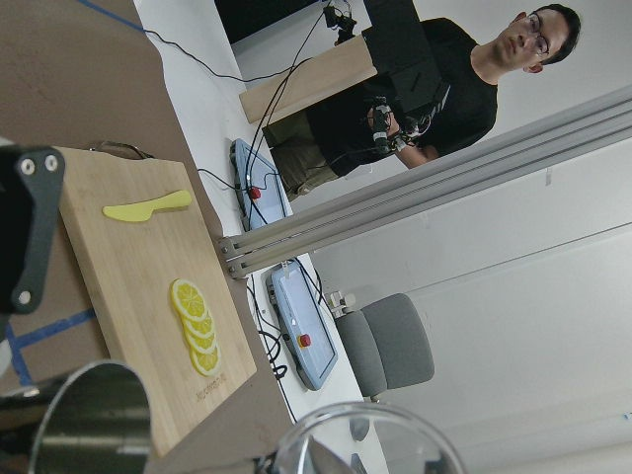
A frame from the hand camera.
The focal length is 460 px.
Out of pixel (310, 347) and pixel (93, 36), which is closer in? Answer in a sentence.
Between pixel (310, 347) and pixel (93, 36), the one closer to the camera is pixel (93, 36).
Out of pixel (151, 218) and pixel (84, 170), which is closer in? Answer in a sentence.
Between pixel (151, 218) and pixel (84, 170), the one closer to the camera is pixel (84, 170).
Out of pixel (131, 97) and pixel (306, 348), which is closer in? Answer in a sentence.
Between pixel (131, 97) and pixel (306, 348), the one closer to the camera is pixel (131, 97).
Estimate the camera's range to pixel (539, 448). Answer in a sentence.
Pixel (539, 448) appears at a camera distance of 90.5 in.
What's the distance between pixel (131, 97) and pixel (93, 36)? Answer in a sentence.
From pixel (131, 97) to pixel (93, 36) it is 3.5 in.
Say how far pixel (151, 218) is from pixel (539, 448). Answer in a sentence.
As the crow flies, pixel (151, 218) to pixel (539, 448) is 96.3 in.
